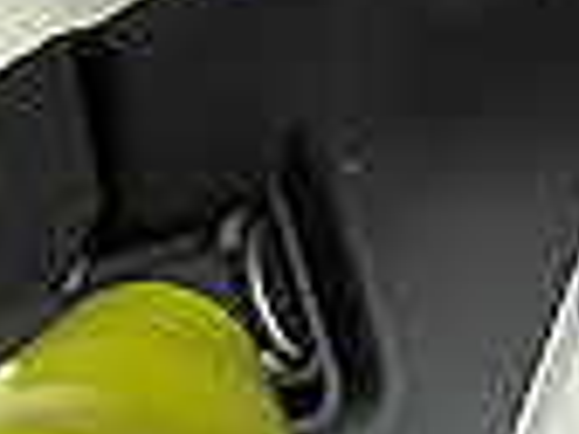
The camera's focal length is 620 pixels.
Point (279, 127) is at a depth of 0.495m.
Point (279, 10) has a depth from the camera of 0.497m.
The picture puts point (196, 347) at a depth of 0.163m.
From the look of it, point (251, 285) is 0.415m from the camera.
The camera is separated from point (161, 217) by 0.586m.
